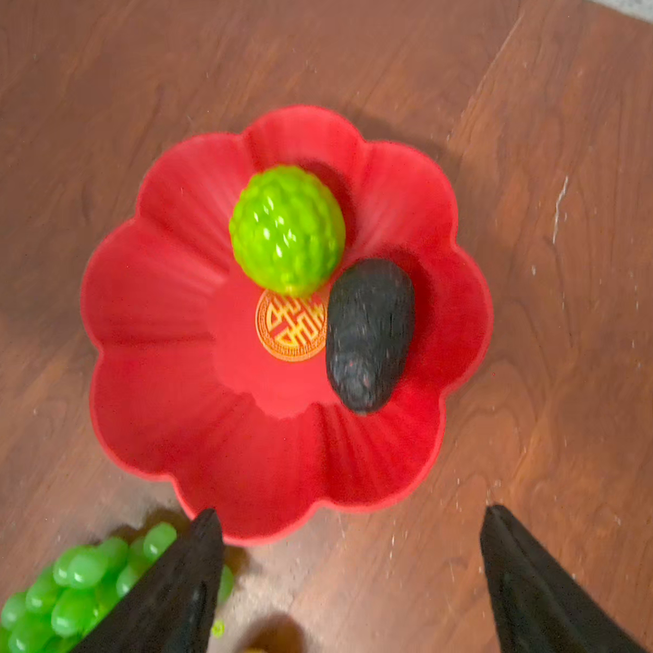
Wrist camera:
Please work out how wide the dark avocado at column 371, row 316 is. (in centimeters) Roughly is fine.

5 centimeters.

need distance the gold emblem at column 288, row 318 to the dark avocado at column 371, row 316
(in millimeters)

86 millimeters.

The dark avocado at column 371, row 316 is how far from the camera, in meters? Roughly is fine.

0.21 meters.

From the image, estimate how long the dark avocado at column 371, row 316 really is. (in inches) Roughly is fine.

3 inches.

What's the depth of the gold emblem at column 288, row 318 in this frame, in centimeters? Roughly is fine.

28 centimeters.

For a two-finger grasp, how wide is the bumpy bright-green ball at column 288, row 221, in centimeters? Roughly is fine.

7 centimeters.

